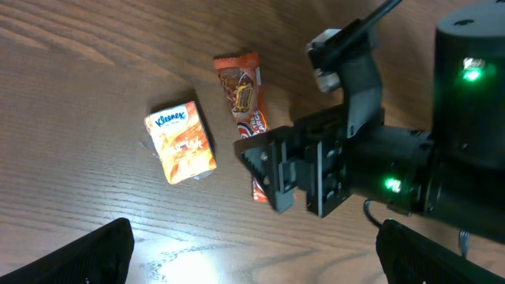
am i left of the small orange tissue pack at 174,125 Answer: no
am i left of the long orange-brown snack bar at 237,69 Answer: no
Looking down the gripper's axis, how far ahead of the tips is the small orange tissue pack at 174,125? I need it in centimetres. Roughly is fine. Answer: 17 centimetres
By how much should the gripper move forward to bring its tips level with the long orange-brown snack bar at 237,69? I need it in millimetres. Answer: 214 millimetres
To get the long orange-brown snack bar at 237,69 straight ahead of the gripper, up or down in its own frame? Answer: up
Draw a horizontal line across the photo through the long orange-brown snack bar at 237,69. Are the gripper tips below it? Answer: yes
